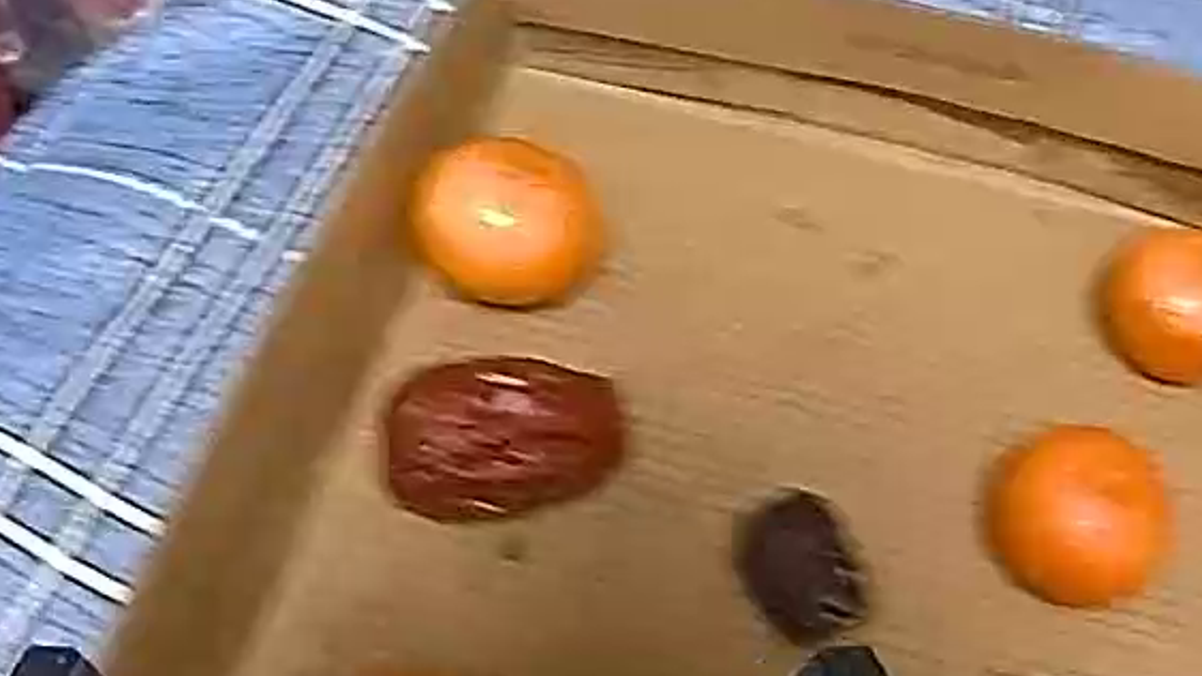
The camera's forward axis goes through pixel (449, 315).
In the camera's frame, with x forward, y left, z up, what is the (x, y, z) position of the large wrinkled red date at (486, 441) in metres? (0.225, -0.006, -0.020)
